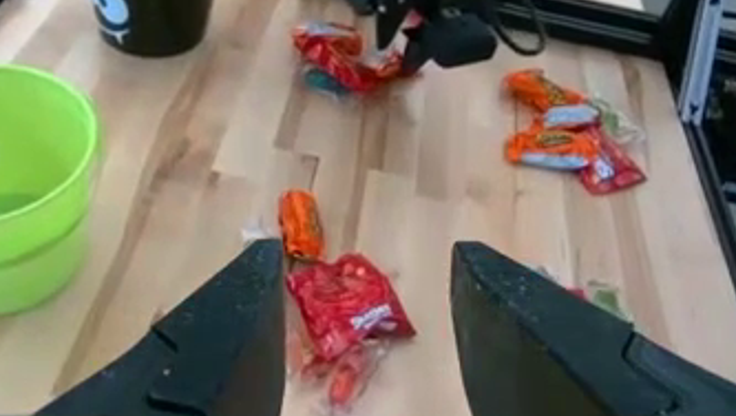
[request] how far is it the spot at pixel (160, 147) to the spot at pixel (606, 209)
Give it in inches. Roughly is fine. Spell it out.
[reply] sixteen inches
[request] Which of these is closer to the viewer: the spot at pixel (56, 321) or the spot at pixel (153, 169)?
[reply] the spot at pixel (56, 321)
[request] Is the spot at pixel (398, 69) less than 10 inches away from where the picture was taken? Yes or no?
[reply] no
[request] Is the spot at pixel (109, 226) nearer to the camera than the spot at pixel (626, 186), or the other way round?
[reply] the spot at pixel (109, 226)
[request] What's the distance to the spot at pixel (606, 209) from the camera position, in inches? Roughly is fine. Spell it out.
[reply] twenty-six inches
